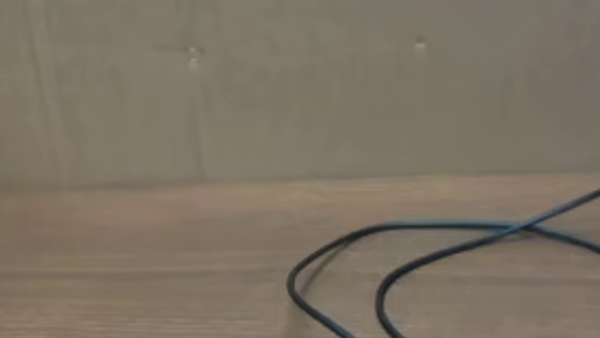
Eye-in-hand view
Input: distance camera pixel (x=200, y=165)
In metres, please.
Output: 0.645 metres
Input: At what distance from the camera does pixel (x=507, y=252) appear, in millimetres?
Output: 499 millimetres
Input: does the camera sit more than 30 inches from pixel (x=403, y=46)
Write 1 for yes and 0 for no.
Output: 0
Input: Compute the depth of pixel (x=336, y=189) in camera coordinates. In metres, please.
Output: 0.614 metres
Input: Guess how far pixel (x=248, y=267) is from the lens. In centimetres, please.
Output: 50.2 centimetres
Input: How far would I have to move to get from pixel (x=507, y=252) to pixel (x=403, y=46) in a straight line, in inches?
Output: 7.5 inches
